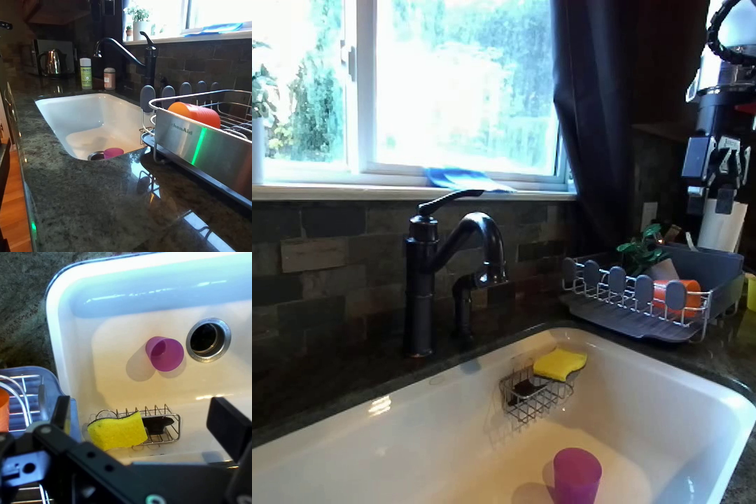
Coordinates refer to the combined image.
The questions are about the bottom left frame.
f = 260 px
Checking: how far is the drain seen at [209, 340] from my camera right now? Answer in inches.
Estimated at 27.9 inches.
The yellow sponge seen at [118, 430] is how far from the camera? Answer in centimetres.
It's 55.7 centimetres away.
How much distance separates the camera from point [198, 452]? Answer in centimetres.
It's 60.5 centimetres away.
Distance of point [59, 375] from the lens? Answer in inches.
Roughly 17.3 inches from the viewpoint.
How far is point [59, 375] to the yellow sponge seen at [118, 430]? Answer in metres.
0.194 metres or so.
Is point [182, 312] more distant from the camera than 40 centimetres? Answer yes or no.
Yes
